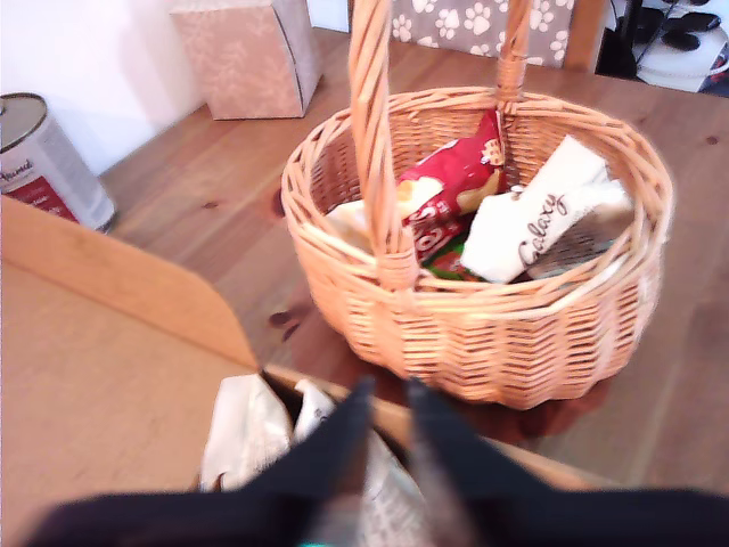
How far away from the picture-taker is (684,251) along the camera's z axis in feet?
1.185

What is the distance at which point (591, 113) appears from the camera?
0.305m

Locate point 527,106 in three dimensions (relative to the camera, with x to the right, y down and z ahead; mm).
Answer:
(96, -107, 319)

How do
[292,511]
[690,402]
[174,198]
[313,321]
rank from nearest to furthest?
1. [292,511]
2. [690,402]
3. [313,321]
4. [174,198]

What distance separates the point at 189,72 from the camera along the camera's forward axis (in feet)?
1.921

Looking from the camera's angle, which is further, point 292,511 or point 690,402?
point 690,402

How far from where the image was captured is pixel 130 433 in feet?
0.861

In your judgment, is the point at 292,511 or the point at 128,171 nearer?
the point at 292,511

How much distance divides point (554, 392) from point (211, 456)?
0.177 m

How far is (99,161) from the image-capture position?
539 millimetres

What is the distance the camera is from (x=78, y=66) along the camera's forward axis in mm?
487

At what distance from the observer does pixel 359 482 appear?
0.363 ft

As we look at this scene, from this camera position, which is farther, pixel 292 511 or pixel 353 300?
pixel 353 300

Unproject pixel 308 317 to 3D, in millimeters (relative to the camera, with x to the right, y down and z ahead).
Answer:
(-47, 28, 378)

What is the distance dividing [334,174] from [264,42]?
265 millimetres

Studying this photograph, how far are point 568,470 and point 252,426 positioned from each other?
149 mm

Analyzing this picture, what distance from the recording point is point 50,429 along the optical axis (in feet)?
0.877

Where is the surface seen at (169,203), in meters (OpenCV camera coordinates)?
(-0.195, -0.073, 0.496)

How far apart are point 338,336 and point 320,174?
11.4 cm

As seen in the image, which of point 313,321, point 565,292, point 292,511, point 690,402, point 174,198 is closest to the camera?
point 292,511

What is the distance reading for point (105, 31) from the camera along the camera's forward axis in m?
0.496

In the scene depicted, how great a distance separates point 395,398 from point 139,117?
1.419 feet

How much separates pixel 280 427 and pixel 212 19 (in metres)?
0.441
